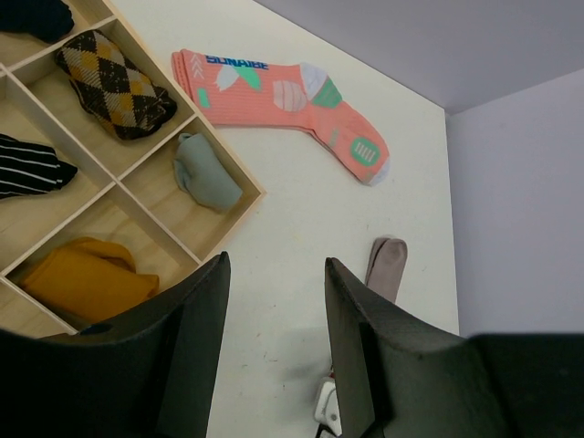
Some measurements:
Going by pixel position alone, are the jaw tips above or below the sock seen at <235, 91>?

In the image, the jaw tips are below the sock seen at <235, 91>.

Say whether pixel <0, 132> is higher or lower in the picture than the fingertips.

In the picture, pixel <0, 132> appears higher than the fingertips.

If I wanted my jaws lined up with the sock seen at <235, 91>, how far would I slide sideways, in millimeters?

The horizontal offset in the image from the tool tip to the sock seen at <235, 91> is 66 mm left.

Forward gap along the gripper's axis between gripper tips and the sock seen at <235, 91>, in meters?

The approach depth from the fingertips to the sock seen at <235, 91> is about 0.319 m.

